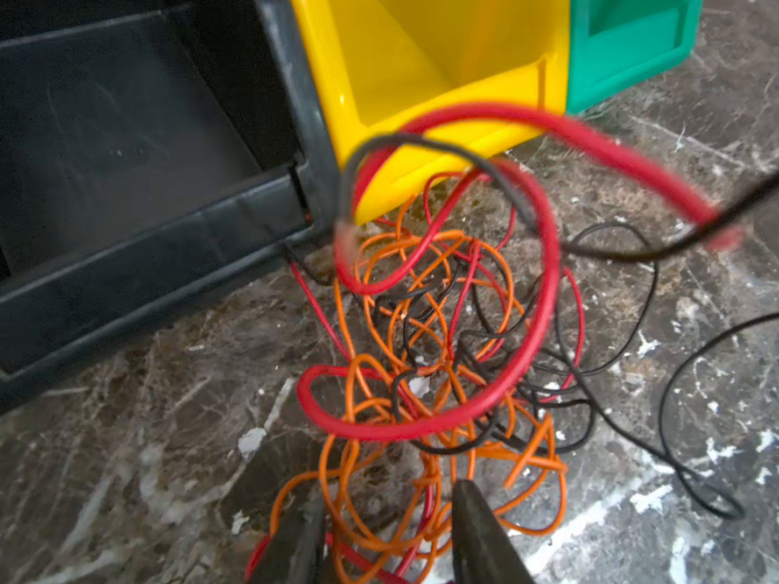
Work out how much the end effector should move sideways and vertically to point at the black bin at (106, 160). Measure in cm. Digits only. Use signs: + is right and down.
(-11.7, -6.8)
With 5 centimetres more along my pointing direction, would I still be short of the black bin at (106, 160)? Yes or no?
yes
Side offset from my fingertips to the yellow bin at (414, 43)? Measure in cm. Digits only. Positive means right.
2.0
The green plastic bin at (612, 59), left or right of the fingertips, and how much? Measure in cm. Digits only. Use signs: + is right.
11.6
What vertical correction in the tool frame aligns the tool tip with the green plastic bin at (612, 59)? Measure in cm. Digits only. Count down as positive.
-10.7
